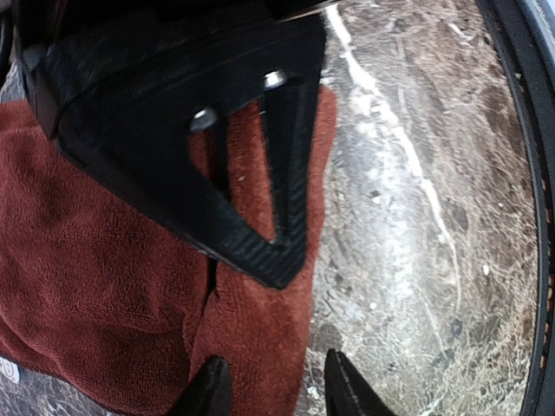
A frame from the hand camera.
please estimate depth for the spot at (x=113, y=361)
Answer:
11.3 centimetres
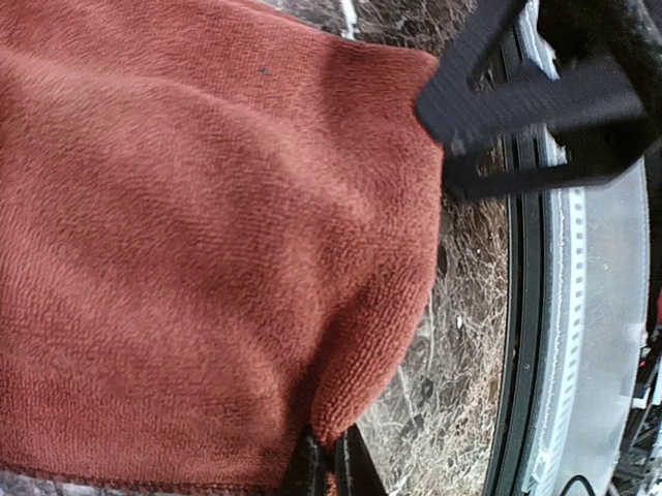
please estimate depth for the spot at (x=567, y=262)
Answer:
20.4 centimetres
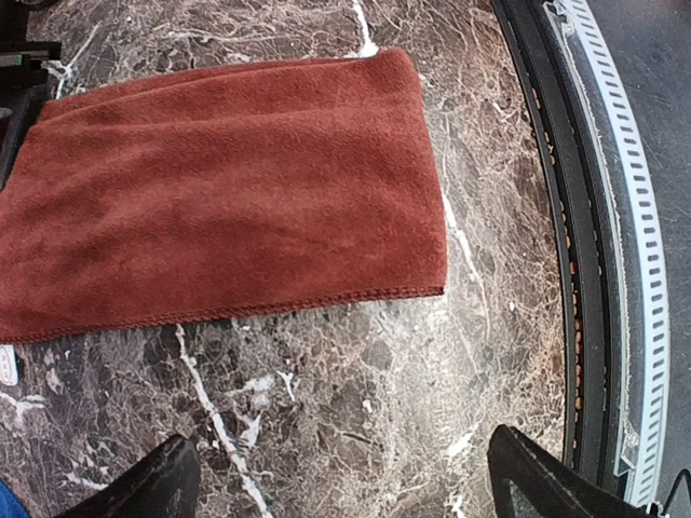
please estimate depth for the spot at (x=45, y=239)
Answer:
17.1 centimetres
